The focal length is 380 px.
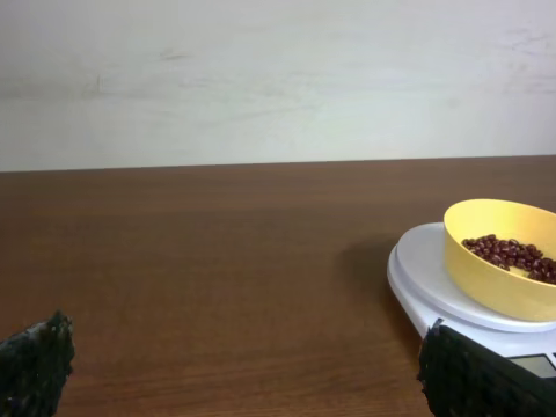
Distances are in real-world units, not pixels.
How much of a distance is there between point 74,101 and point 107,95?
4.9 cm

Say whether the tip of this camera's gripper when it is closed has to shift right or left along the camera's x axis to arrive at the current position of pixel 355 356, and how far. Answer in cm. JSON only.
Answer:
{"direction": "right", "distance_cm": 6.8}

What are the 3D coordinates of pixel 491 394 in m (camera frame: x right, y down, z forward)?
(0.042, 0.036, 0.076)

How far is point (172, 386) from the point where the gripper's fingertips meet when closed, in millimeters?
209

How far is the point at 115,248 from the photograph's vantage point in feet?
1.334

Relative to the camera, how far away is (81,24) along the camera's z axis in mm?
485

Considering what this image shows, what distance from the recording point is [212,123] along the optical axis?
1.911 ft

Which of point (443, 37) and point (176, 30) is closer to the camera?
point (176, 30)

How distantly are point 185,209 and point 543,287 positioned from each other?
380mm

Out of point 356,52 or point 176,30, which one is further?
point 356,52

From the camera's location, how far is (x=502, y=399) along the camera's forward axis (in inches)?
2.86

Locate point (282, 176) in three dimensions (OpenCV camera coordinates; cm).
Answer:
(0.5, -5.0, 59.0)

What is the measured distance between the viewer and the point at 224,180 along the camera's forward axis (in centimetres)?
56.9

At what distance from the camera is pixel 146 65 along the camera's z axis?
52.5 cm

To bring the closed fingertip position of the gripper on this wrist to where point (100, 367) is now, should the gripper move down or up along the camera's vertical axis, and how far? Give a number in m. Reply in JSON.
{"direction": "down", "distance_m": 0.088}

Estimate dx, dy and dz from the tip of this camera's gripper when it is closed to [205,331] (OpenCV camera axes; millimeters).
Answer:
(-54, 70, 218)

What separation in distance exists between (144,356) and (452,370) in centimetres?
25.9

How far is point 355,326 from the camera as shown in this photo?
32.9cm

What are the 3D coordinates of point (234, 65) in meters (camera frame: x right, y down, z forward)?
(-0.064, -0.209, 0.546)

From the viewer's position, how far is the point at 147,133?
0.573 m

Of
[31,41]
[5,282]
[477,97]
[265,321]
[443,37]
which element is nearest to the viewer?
[265,321]

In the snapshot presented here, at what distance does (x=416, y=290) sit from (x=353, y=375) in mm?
93

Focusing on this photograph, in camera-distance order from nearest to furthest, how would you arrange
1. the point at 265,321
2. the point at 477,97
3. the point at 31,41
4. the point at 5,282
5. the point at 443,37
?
1. the point at 265,321
2. the point at 5,282
3. the point at 31,41
4. the point at 443,37
5. the point at 477,97

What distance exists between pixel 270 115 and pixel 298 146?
72mm

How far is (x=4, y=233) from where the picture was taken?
1.377 ft

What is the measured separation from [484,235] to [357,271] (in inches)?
4.88

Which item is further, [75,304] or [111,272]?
[111,272]
